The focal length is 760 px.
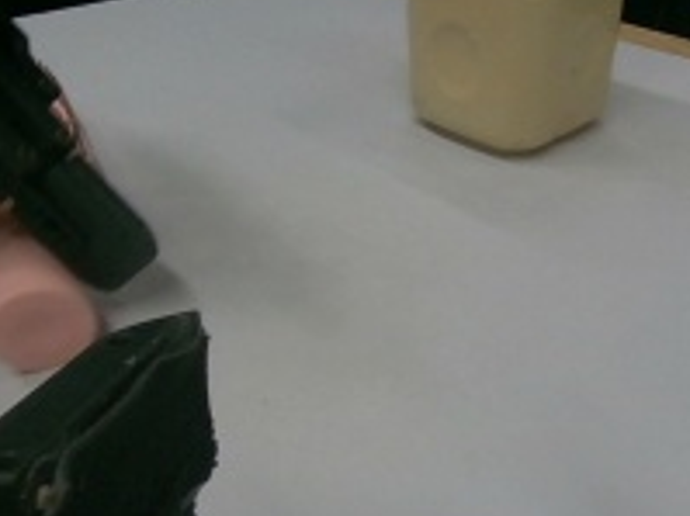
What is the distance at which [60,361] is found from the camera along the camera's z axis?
24.8 centimetres

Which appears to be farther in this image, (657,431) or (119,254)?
(119,254)

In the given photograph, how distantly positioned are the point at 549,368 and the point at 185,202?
0.180 meters

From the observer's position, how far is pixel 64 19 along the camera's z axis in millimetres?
575

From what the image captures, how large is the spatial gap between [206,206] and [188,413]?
248mm

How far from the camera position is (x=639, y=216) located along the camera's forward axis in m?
0.302

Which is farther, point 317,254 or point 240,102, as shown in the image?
point 240,102

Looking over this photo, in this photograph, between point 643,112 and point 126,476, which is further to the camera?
point 643,112

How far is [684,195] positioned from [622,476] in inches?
6.57

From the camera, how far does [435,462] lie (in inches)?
7.94

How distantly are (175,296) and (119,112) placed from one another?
0.182m

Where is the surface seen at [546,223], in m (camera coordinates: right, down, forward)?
(0.083, -0.014, 0.303)

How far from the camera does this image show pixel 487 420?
213mm

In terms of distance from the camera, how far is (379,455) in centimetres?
20.6

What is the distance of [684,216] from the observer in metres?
0.299

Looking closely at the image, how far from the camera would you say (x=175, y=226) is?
31.9 centimetres

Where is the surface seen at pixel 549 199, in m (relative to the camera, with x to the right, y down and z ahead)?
(0.089, -0.026, 0.319)

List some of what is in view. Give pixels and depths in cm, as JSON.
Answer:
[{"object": "hairbrush", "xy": [39, 303], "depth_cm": 24.2}, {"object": "cup", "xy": [514, 12], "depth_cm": 31.1}]
